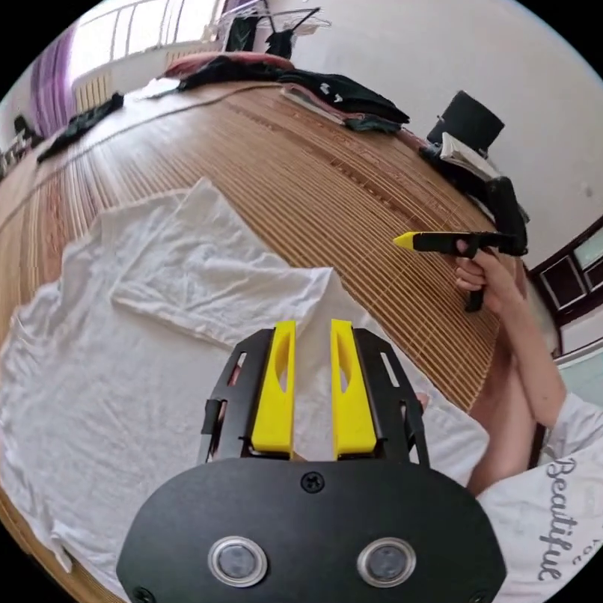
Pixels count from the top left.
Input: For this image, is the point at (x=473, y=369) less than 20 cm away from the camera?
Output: no
